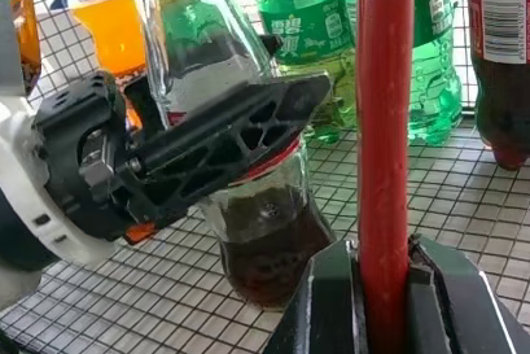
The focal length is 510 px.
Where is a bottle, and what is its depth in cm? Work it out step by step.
Location: (301, 7)
Opposite edges: (263, 24), (345, 10)
Apparent size = sqrt((345 - 263)^2 + (24 - 10)^2) = 83 px
True size: about 5.2 cm
Depth = focal length * true size / apparent size = 510 * 5.2 / 83 = 32.0 cm
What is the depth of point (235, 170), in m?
0.182
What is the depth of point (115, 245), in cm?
21.0
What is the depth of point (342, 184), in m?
0.326
